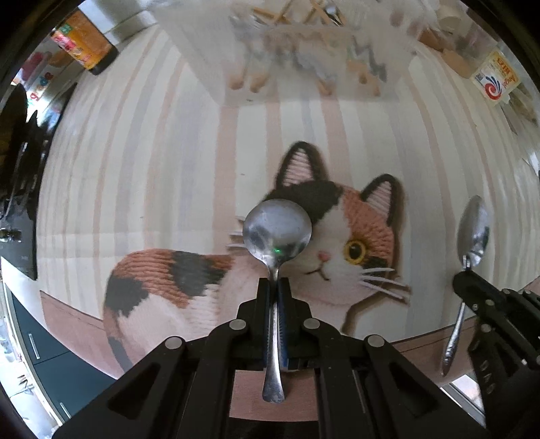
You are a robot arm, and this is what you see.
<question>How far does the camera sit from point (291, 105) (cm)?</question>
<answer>I'd estimate 14.2 centimeters.</answer>
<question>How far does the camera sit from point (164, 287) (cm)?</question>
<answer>I'd estimate 13.9 centimeters.</answer>
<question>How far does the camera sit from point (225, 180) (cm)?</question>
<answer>I'd estimate 14.1 centimeters.</answer>
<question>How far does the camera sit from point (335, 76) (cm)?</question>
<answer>I'd estimate 11.3 centimeters.</answer>
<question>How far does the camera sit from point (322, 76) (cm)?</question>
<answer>I'd estimate 11.5 centimeters.</answer>
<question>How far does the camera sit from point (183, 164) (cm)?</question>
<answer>I'd estimate 14.6 centimeters.</answer>
